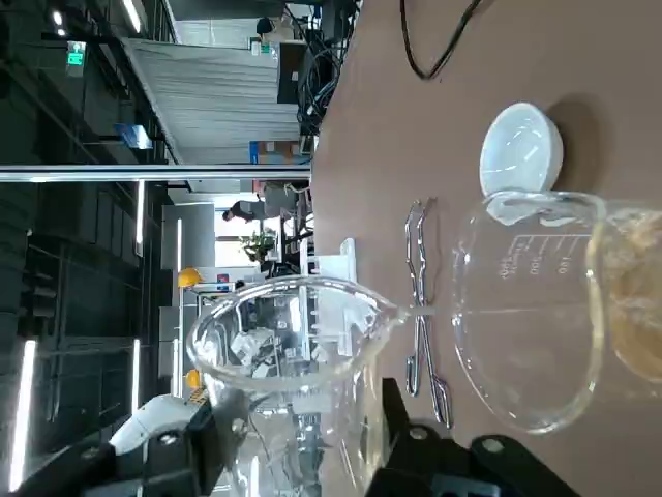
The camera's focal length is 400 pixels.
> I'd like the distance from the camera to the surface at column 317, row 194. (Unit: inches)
From the viewpoint of this photo, the surface at column 317, row 194 is 47.0 inches away.
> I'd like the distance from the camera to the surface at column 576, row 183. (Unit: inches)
From the viewpoint of this photo, the surface at column 576, row 183 is 8.9 inches away.
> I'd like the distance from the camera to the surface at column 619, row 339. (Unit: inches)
From the viewpoint of this photo, the surface at column 619, row 339 is 6.8 inches away.
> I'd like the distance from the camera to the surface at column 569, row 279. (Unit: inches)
From the viewpoint of this photo, the surface at column 569, row 279 is 6.6 inches away.
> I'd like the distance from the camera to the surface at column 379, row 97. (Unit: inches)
From the viewpoint of this photo, the surface at column 379, row 97 is 23.0 inches away.
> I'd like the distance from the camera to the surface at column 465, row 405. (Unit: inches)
From the viewpoint of this photo, the surface at column 465, row 405 is 14.1 inches away.
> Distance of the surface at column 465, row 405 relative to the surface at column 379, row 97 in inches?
A string stretched from the surface at column 379, row 97 to the surface at column 465, row 405 would measure 17.0 inches.
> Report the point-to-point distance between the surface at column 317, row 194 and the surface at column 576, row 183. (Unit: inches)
The distance separating the surface at column 317, row 194 and the surface at column 576, row 183 is roughly 39.1 inches.
